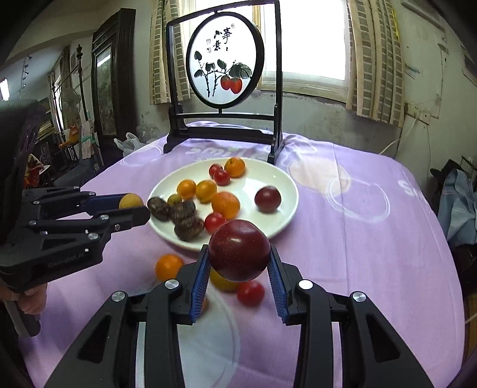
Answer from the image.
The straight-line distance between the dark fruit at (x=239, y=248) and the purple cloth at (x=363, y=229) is 25.9 centimetres.
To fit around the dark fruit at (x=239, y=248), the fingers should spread 3.7 centimetres.
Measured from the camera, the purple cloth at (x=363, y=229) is 25.3 centimetres away.
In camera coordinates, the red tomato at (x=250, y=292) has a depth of 17.5 centimetres.
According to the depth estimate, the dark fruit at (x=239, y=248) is 9.6 centimetres from the camera.
